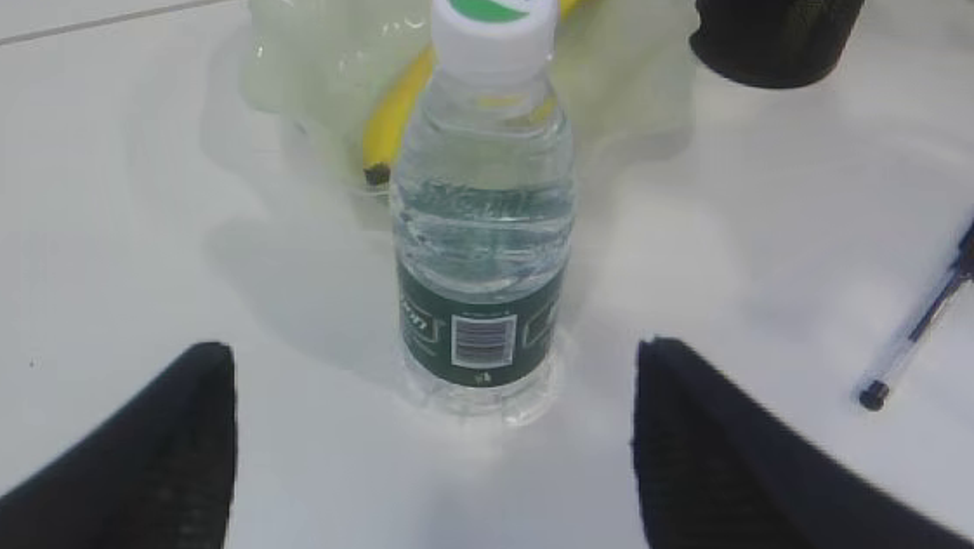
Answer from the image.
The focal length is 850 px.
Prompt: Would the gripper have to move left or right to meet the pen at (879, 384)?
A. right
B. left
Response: A. right

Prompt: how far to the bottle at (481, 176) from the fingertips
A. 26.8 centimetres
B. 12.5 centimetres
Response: B. 12.5 centimetres

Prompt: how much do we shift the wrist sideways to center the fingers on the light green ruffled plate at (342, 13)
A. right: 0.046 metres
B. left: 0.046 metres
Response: B. left: 0.046 metres

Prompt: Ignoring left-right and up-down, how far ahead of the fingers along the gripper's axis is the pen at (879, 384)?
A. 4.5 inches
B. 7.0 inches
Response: B. 7.0 inches

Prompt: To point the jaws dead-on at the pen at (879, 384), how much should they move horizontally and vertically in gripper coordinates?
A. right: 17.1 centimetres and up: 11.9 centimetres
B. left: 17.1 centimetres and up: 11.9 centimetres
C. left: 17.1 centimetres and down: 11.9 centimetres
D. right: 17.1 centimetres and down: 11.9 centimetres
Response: D. right: 17.1 centimetres and down: 11.9 centimetres

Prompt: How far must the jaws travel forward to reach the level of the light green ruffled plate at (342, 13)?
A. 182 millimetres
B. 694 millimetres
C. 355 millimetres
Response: C. 355 millimetres

